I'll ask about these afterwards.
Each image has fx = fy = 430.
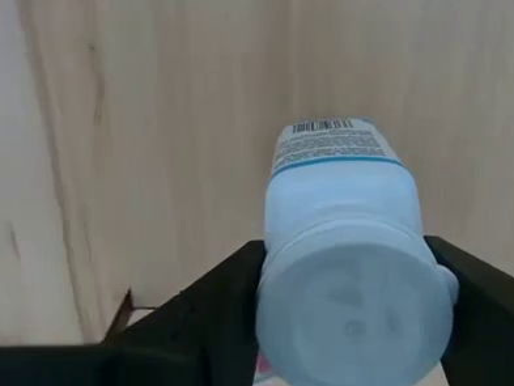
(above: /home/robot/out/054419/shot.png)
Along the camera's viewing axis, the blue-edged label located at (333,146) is 11 centimetres out.
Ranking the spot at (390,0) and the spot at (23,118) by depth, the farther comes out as the spot at (23,118).
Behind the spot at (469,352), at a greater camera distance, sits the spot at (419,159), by 8 centimetres.
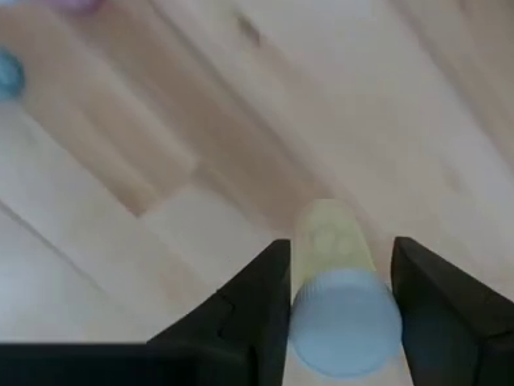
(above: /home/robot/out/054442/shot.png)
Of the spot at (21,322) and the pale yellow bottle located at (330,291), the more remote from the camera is the spot at (21,322).
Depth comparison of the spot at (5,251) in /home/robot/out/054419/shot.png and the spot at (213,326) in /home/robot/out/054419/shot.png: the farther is the spot at (5,251) in /home/robot/out/054419/shot.png.
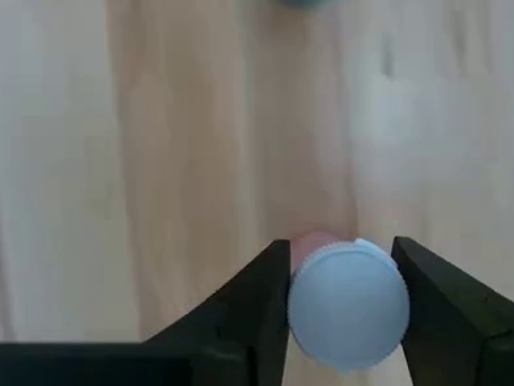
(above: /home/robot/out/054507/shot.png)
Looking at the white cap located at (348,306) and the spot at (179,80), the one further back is the spot at (179,80).
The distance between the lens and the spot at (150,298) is 15 centimetres.
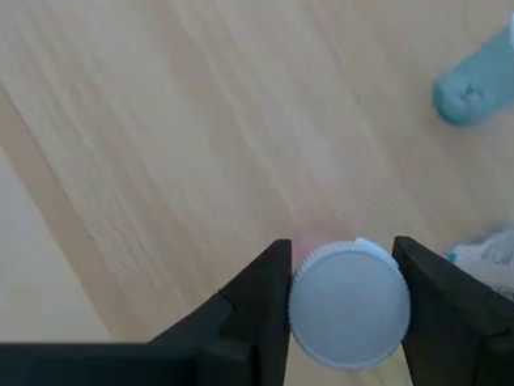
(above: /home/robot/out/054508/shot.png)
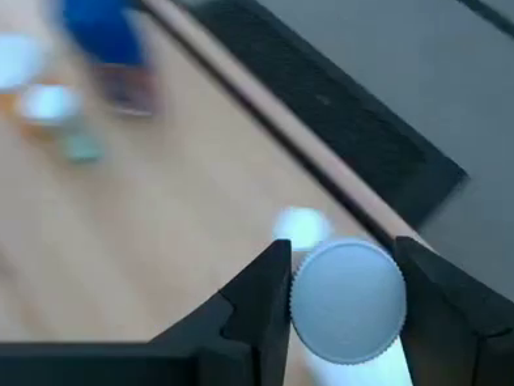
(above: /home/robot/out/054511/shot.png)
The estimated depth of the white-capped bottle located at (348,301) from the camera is 9 centimetres.
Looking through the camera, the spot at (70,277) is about 29 centimetres away.
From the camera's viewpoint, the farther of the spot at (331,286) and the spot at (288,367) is the spot at (288,367).
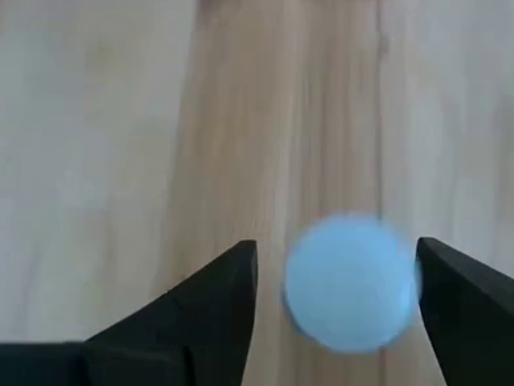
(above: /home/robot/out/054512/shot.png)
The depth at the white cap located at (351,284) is 8 centimetres.
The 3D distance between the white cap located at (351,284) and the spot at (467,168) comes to 9 centimetres.
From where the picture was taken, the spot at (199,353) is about 7 centimetres away.
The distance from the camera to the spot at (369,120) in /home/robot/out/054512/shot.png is 15 centimetres.
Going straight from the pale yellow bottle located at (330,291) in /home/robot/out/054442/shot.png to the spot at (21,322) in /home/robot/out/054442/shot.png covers 22 centimetres.
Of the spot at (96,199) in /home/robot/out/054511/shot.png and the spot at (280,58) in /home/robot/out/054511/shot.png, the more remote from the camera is the spot at (280,58) in /home/robot/out/054511/shot.png.
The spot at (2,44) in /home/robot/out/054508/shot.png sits 16 centimetres from the camera.
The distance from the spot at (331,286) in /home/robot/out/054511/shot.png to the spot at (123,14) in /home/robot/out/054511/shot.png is 25 centimetres.
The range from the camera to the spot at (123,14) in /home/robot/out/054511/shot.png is 27 centimetres.
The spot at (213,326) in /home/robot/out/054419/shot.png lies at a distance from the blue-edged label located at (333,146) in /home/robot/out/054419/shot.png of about 6 centimetres.
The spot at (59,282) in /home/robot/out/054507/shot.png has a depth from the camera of 15 centimetres.
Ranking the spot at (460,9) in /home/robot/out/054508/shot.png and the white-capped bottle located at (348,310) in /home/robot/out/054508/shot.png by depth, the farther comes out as the spot at (460,9) in /home/robot/out/054508/shot.png.
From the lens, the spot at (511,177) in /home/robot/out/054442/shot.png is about 20 centimetres away.
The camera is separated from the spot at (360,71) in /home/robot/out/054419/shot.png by 14 centimetres.
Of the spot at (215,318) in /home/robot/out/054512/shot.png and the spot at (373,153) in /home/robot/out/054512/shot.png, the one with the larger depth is the spot at (373,153) in /home/robot/out/054512/shot.png.
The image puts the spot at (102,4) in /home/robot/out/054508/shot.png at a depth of 16 centimetres.
